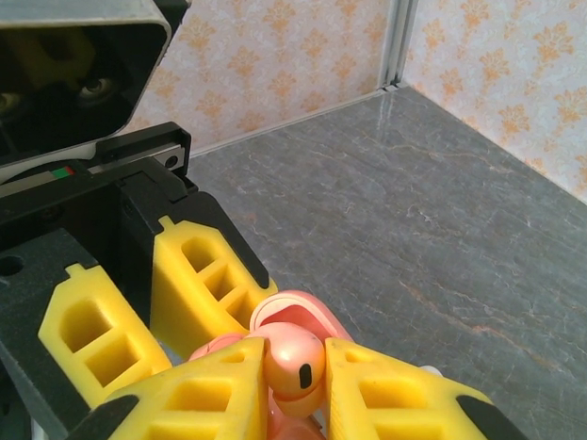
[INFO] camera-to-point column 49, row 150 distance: 8 cm
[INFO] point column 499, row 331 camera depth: 40 cm
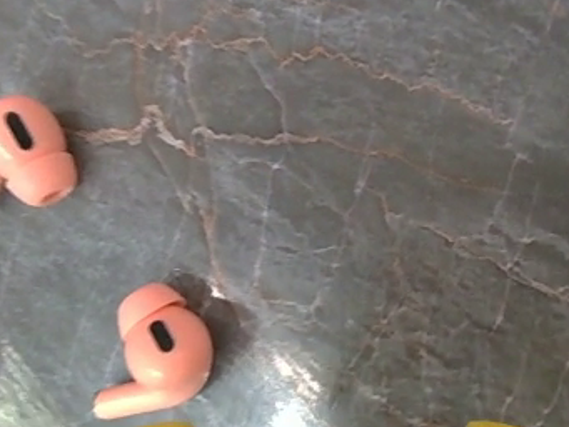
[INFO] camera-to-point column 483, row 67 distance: 10 cm
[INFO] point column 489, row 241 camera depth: 10 cm
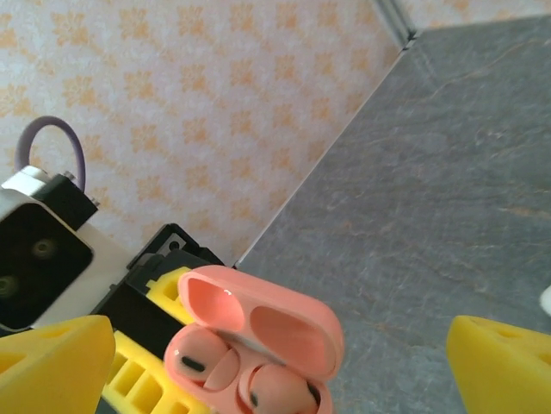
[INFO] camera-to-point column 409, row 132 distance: 57 cm
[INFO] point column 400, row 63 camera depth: 70 cm
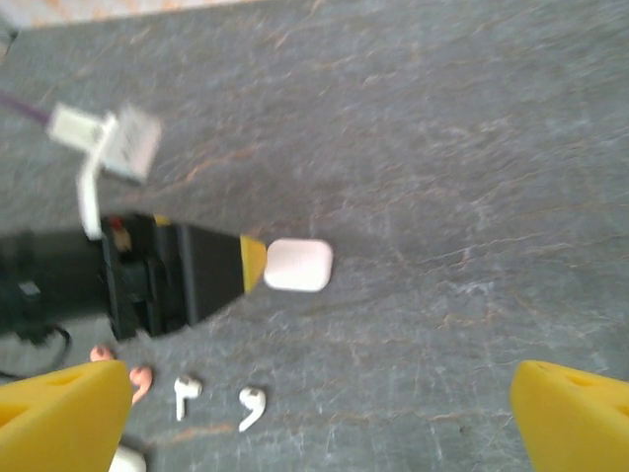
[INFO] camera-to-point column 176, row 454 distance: 31 cm
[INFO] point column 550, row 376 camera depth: 8 cm
